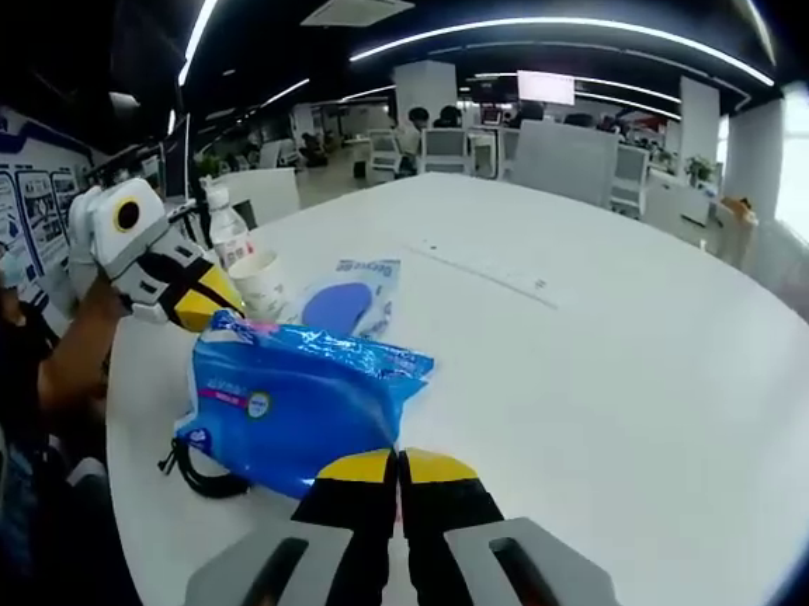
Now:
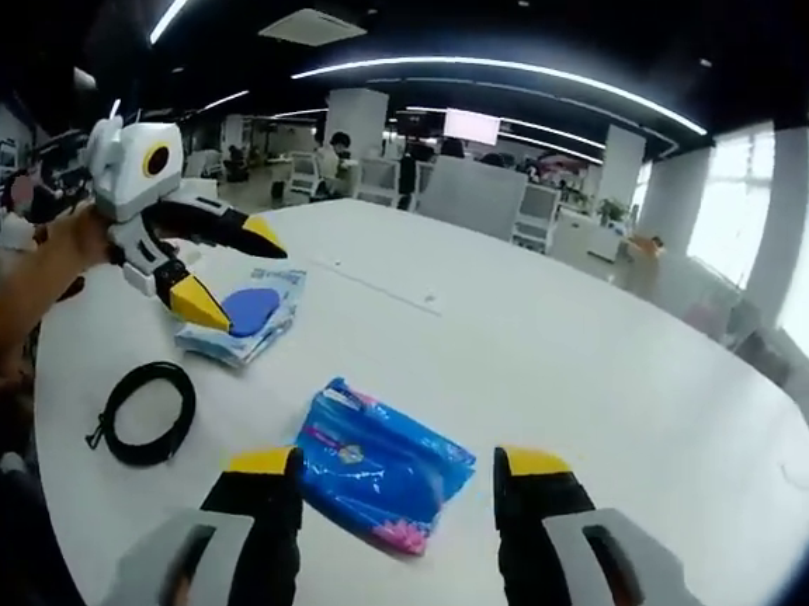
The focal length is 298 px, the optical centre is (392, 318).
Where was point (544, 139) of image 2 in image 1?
[620, 96]
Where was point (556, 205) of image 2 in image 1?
[646, 166]
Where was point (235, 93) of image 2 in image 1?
[295, 83]
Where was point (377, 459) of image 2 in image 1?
hidden
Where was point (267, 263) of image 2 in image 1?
[355, 252]
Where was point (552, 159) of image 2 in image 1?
[630, 116]
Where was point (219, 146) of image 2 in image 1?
[292, 135]
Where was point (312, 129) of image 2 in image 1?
[384, 107]
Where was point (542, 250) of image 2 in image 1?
[637, 215]
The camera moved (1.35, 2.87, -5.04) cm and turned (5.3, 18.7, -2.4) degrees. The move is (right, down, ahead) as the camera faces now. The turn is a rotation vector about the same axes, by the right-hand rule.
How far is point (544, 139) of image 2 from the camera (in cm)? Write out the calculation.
Same point in image 1: (620, 96)
Lens distortion: too large to triangulate
Estimated depth ≈ 399.5 cm
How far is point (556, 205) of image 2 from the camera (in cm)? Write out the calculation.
Same point in image 1: (646, 166)
Lens distortion: too large to triangulate
Estimated depth ≈ 211.8 cm
